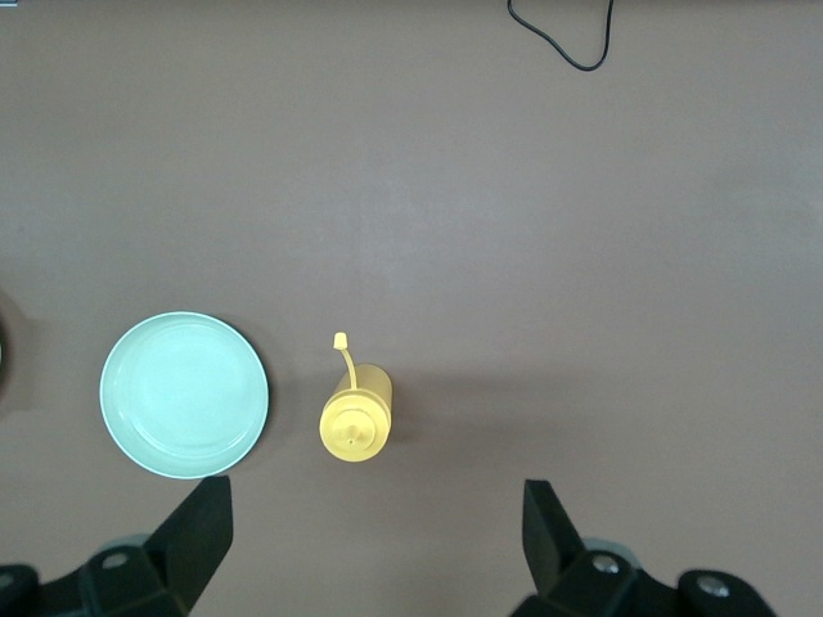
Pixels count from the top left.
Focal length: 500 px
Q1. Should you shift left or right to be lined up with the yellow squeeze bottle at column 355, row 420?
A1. left

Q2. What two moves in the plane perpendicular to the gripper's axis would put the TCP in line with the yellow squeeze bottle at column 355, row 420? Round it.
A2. 0.04 m to the left, then 0.07 m down

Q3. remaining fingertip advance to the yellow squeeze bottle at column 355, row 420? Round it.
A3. 0.26 m

